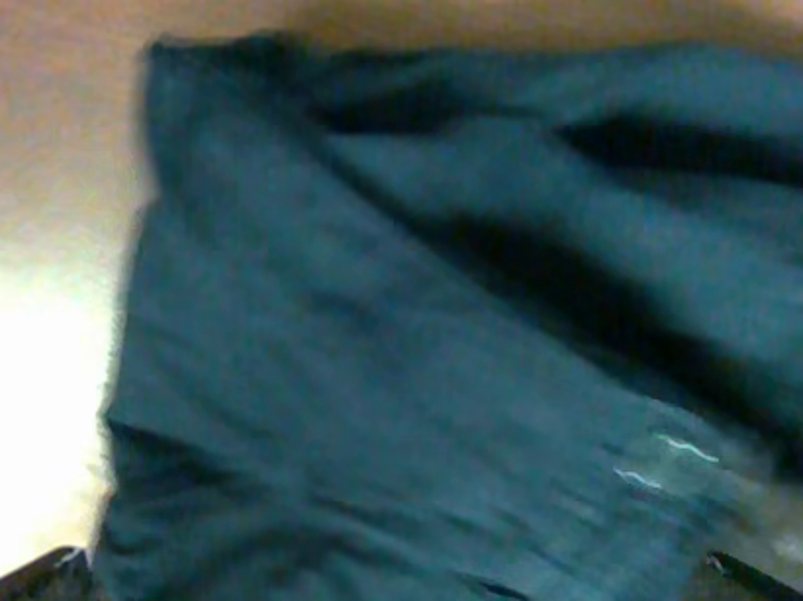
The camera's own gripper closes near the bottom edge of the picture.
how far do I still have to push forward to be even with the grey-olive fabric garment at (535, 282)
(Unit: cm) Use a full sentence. In the pointing direction, the distance still to close between the jaws and the grey-olive fabric garment is 12.2 centimetres.
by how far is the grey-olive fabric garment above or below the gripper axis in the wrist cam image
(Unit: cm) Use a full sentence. Viewed through the wrist-mounted camera, the grey-olive fabric garment is displaced vertically from the gripper's boresight by 0.6 centimetres up.
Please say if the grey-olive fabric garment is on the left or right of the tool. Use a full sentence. Horizontally, the grey-olive fabric garment is offset from the gripper to the right.
